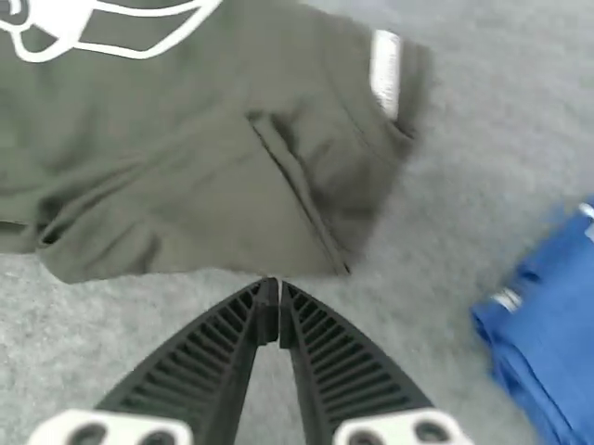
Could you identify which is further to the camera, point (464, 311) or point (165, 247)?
point (464, 311)

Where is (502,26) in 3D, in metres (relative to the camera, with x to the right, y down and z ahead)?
(0.115, -0.115, 0.245)

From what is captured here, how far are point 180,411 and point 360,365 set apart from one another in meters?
0.039

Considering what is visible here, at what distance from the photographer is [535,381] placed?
218 millimetres

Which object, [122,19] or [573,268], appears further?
[573,268]

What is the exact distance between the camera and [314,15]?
0.225 meters

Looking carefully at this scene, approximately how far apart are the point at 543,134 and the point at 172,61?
0.700 feet

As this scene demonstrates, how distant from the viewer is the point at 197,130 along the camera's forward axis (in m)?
0.216

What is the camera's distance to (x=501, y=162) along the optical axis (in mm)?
244

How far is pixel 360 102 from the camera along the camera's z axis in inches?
9.03

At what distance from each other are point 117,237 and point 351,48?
0.158 metres

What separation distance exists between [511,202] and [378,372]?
191mm

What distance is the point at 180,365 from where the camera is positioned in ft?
0.304

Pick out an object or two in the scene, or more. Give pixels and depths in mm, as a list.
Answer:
- blue shirt [548,344]: 219 mm
- olive shirt [186,157]: 215 mm

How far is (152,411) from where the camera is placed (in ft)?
0.262

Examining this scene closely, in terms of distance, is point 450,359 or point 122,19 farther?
point 450,359

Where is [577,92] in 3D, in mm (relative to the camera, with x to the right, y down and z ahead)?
(164, -79, 253)

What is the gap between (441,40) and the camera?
0.238 m
